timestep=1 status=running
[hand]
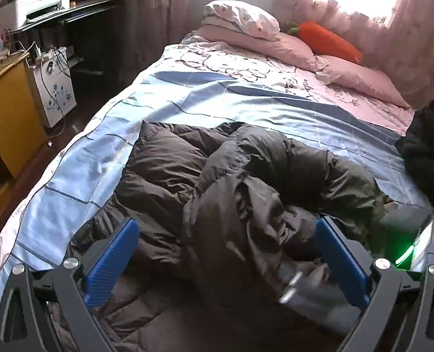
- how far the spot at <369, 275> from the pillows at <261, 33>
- 112.5cm.
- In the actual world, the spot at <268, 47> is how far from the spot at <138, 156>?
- 93.6cm.
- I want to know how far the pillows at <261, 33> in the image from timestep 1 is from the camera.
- 89.2cm.
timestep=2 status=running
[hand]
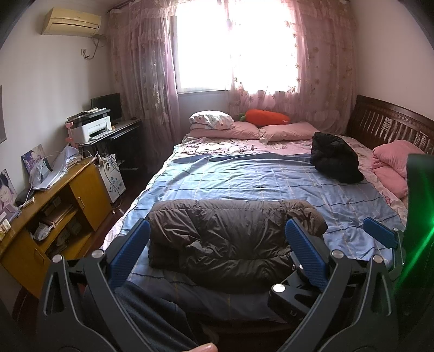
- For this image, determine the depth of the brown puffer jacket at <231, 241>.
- 40.1cm.
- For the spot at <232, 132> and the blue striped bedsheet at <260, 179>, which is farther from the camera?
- The spot at <232, 132>.
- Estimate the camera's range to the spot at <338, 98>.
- 145.3cm.
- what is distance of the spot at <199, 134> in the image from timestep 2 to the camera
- 152.1cm.
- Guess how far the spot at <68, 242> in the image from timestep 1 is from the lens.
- 28.8cm.
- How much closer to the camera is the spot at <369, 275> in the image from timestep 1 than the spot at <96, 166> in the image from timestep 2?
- 112.2cm.
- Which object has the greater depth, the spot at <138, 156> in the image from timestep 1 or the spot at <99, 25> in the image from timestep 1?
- The spot at <99, 25> in the image from timestep 1.
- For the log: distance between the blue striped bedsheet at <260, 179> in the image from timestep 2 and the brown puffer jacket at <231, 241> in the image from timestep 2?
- 53.1cm.
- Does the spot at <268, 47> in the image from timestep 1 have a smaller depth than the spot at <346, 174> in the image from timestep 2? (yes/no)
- No.
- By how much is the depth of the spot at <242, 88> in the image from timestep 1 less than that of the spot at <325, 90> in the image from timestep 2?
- 79.5cm.
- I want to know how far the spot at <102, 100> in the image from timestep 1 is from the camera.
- 133.6cm.
